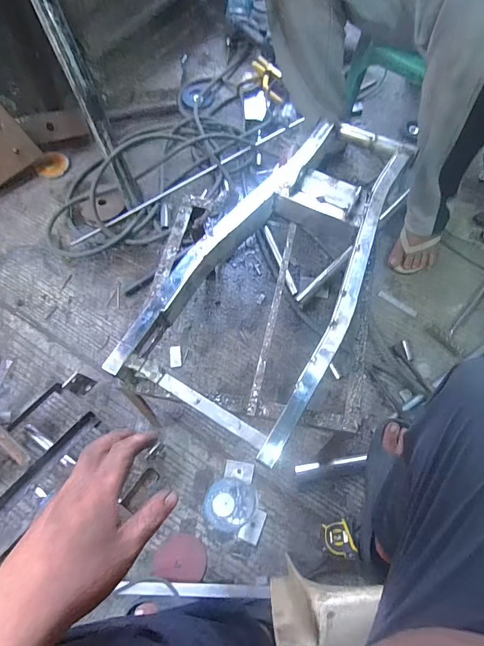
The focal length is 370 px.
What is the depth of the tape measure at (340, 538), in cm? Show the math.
Endpoints: (344, 518), (344, 558)
True size ≈ 7.8 cm
Size in pixels = 558 − 518 = 40 px
Depth = focal length × true size ÷ size in pixels = 370 × 7.8 ÷ 40 = 72.2 cm
